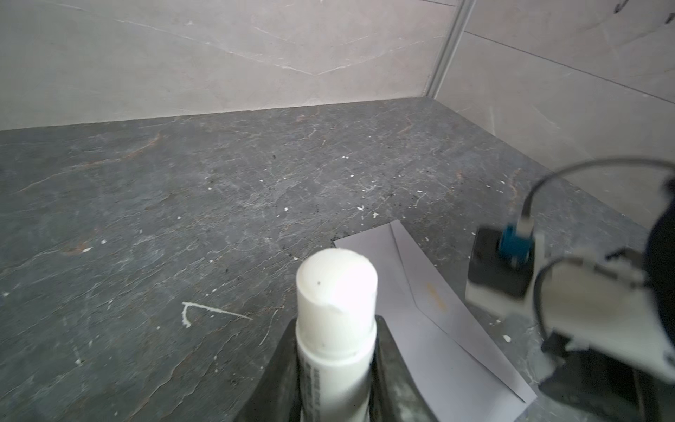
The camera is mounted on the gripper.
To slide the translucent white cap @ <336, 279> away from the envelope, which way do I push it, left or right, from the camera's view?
left

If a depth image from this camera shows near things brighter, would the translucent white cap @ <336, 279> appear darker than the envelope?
no

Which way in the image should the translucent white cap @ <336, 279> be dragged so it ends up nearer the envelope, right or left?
right

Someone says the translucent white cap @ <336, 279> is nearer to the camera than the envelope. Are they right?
yes

